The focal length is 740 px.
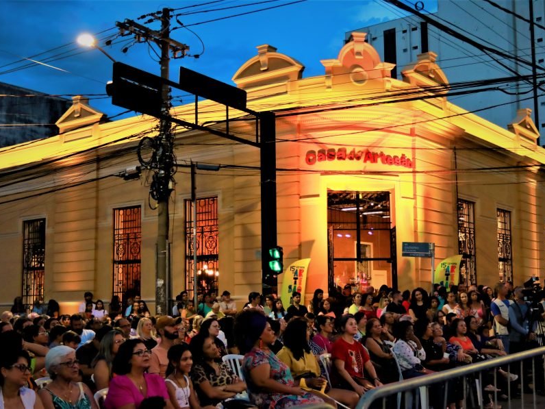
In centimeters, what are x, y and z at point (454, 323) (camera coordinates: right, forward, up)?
(261, 1061, -170)

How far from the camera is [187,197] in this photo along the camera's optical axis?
868 inches

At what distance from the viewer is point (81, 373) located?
780 cm

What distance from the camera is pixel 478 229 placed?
23.9 m

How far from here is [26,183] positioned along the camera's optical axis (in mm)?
27333

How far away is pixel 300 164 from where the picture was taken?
19519 mm

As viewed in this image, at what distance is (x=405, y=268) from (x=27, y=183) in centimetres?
1494

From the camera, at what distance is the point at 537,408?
619cm

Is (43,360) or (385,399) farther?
(43,360)

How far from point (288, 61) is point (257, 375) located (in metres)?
14.7

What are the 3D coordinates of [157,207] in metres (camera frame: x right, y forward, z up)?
(-3.57, 22.76, -0.11)

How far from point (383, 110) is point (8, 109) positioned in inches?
872

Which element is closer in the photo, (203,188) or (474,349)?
(474,349)

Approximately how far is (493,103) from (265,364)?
122ft

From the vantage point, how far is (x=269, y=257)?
1662 cm

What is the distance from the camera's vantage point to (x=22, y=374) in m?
5.38

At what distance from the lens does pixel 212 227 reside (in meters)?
21.6

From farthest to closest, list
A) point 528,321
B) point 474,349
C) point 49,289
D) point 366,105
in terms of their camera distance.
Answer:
1. point 49,289
2. point 366,105
3. point 528,321
4. point 474,349

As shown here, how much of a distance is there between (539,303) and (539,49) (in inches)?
1506

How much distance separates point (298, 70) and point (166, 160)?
5.14m

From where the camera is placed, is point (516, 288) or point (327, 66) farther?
point (327, 66)

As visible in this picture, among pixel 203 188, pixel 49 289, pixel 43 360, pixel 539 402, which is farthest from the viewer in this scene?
pixel 49 289

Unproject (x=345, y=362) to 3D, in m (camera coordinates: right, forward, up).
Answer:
(0.82, 8.29, -1.78)
